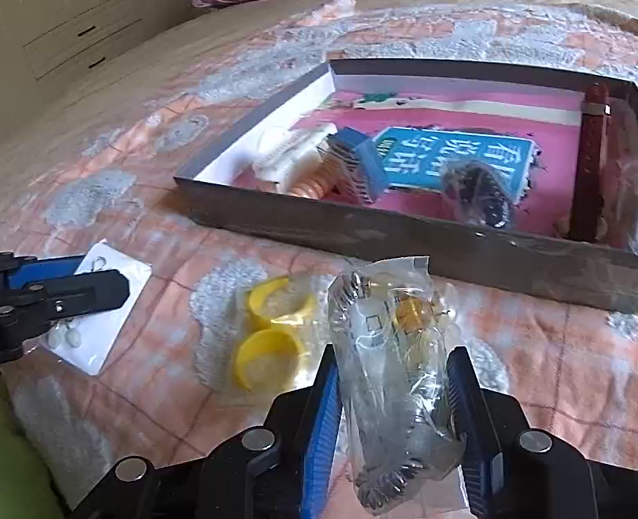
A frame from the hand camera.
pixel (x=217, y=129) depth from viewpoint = 44 cm
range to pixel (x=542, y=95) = 31 cm
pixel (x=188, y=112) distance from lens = 50 cm
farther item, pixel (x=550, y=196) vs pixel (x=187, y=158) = Pixel (x=187, y=158)
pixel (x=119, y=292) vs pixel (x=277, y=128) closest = Pixel (x=119, y=292)
